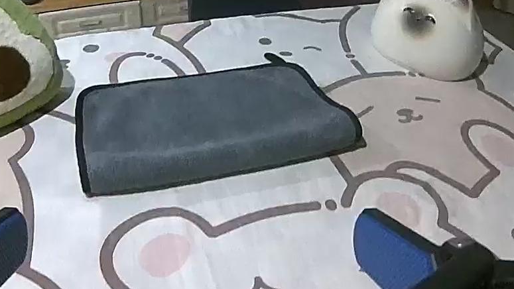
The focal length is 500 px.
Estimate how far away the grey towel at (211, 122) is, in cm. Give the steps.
True size ≈ 30.3 cm
Opposite edges: (75, 147), (333, 100)
Size in pixels = √((333 - 75)² + (147 - 100)²) = 262 px
Depth = focal length × true size / size in pixels = 500 × 30.3 / 262 = 57.8 cm
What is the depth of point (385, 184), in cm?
47.9
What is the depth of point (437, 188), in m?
0.469
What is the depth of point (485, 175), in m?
0.476
